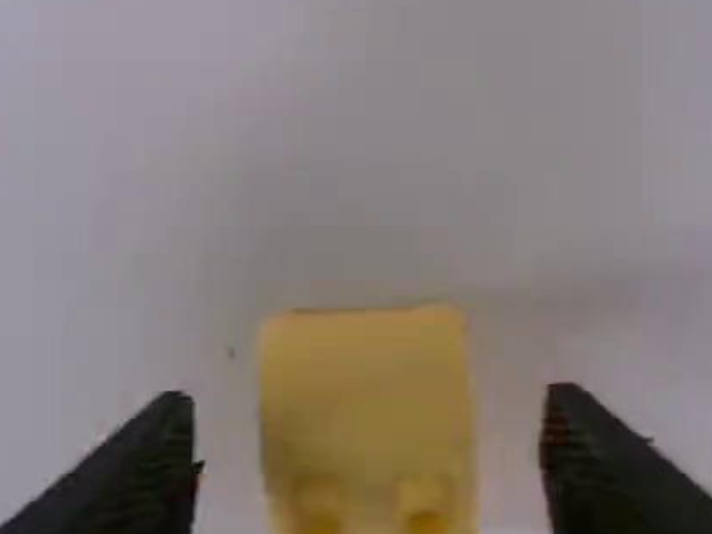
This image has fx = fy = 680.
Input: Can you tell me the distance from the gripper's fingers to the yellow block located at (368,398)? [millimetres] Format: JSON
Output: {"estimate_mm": 12}
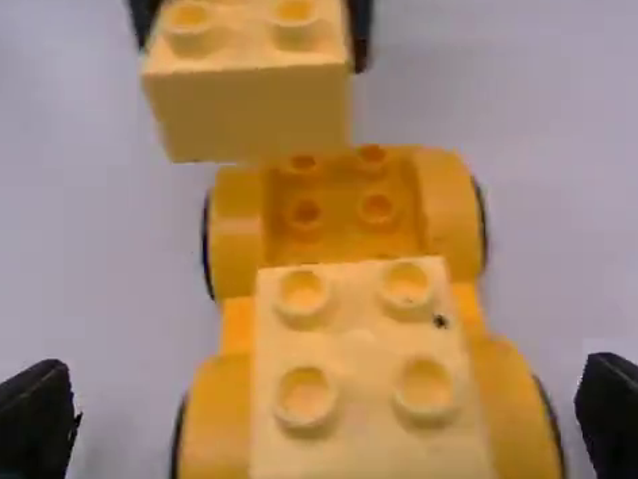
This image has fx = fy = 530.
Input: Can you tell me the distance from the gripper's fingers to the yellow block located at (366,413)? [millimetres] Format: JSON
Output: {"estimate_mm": 26}
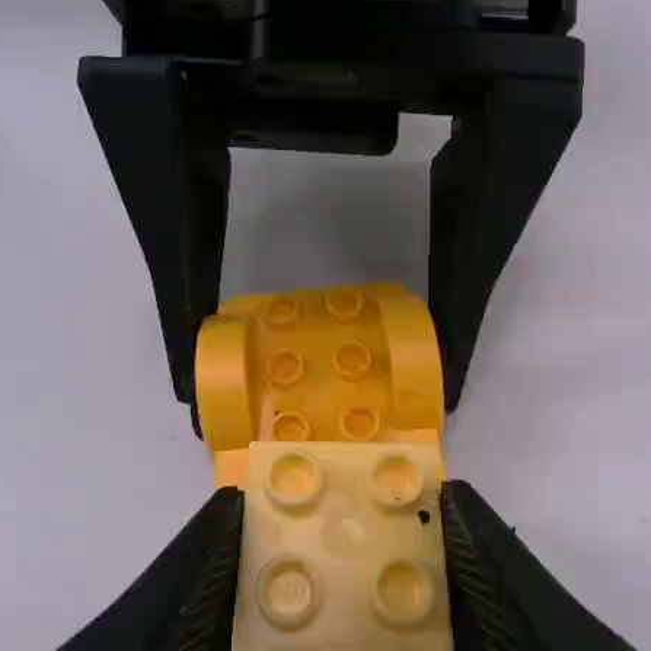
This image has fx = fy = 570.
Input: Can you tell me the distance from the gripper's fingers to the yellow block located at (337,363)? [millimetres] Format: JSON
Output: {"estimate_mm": 38}
